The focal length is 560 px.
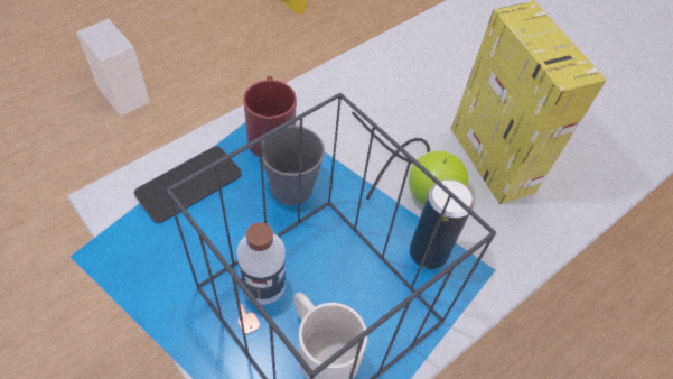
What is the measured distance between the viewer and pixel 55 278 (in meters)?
1.65

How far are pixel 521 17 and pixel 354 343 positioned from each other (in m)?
0.47

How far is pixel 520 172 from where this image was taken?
75.4 cm

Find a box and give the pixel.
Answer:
(523,100)

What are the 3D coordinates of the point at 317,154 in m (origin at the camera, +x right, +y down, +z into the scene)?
(-0.026, -0.048, 0.762)

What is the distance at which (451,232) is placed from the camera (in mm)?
663

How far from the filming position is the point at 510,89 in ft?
2.36

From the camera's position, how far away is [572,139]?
89.6 centimetres

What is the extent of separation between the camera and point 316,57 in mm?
2307

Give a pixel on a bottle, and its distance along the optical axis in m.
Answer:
(262, 262), 0.619 m

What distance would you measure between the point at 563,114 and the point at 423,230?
0.699 feet

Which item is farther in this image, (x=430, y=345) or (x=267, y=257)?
(x=430, y=345)

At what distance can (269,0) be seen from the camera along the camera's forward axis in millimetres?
2508

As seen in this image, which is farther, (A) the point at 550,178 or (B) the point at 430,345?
(A) the point at 550,178

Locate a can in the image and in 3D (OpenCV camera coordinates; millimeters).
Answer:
(447,227), at (129, 44, 652)

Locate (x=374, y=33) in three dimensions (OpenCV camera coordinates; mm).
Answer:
(162, -670, 2421)

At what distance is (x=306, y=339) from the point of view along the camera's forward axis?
2.178 feet

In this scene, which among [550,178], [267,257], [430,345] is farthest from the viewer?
[550,178]

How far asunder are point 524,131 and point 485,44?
12.9 centimetres

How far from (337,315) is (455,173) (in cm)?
25.3
